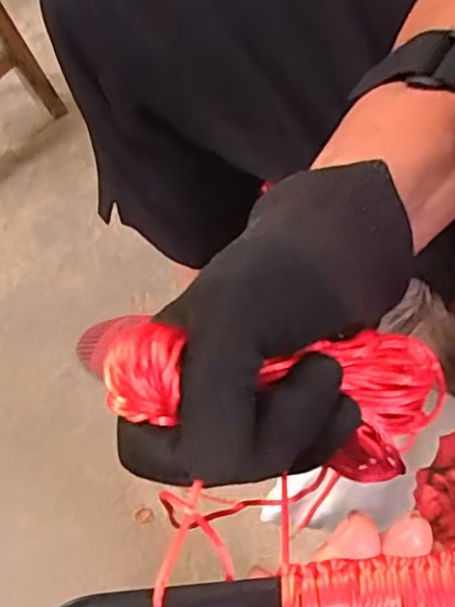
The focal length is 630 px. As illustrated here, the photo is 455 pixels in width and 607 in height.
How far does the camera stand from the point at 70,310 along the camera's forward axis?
2.618 feet

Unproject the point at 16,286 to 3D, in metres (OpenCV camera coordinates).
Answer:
(-0.274, -0.018, 0.800)

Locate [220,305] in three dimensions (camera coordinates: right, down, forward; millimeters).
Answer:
(-3, 2, 214)

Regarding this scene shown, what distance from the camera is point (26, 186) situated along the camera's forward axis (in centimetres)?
85.1

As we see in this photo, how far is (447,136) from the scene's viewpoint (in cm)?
26.8

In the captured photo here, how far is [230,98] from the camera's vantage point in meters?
0.428

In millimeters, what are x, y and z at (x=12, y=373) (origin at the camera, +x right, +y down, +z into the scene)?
(-275, 91, 772)

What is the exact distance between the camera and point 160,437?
0.210 m

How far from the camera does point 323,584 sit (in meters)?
0.195

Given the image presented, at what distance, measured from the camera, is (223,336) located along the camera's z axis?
0.674 feet

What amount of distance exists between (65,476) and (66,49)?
1.585 ft

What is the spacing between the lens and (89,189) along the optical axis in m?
0.866

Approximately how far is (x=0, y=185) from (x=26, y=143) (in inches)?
2.75

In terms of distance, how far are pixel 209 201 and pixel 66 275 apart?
14.41 inches

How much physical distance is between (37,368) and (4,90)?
403 mm

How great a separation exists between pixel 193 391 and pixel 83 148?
2.467 ft

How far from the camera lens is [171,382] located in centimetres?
20.0
